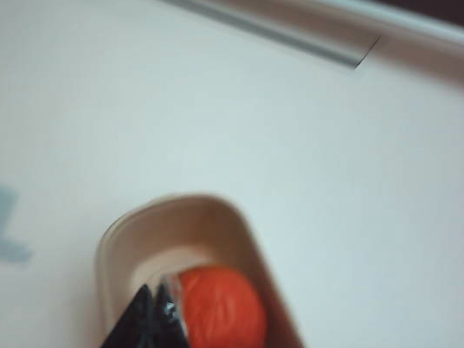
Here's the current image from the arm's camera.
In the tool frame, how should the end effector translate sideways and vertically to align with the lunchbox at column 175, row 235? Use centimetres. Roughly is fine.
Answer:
1 cm to the left, 16 cm down
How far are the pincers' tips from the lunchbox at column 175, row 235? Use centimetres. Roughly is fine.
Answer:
around 23 cm
